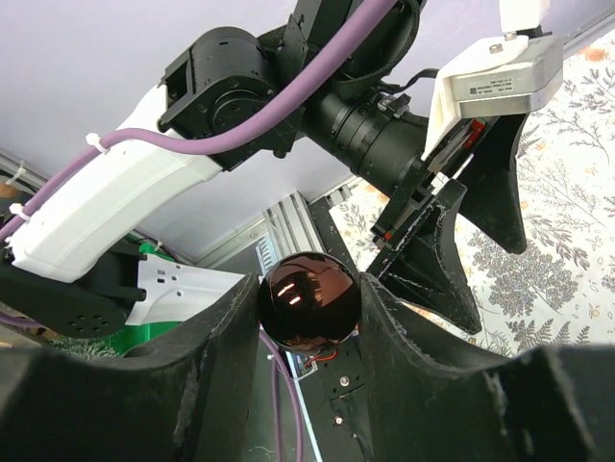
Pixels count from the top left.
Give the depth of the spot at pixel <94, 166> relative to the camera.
about 26.3 centimeters
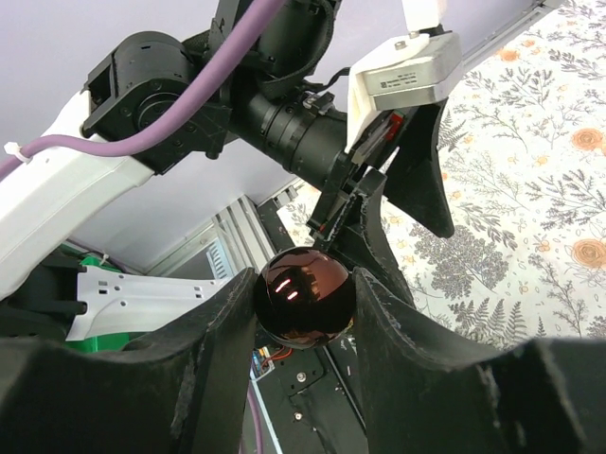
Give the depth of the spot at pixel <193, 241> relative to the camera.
about 79.5 centimeters
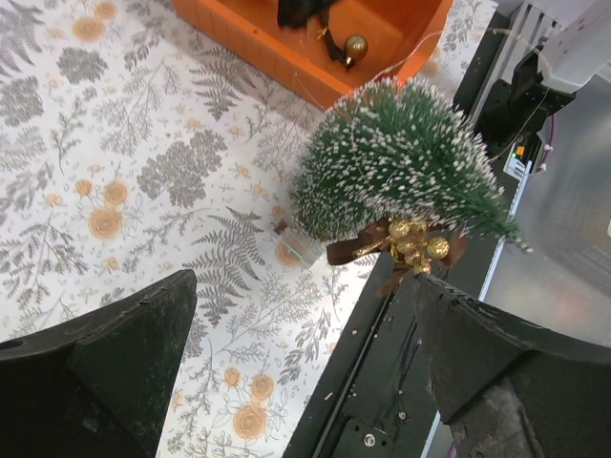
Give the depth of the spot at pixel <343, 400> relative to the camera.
about 47.9 centimeters
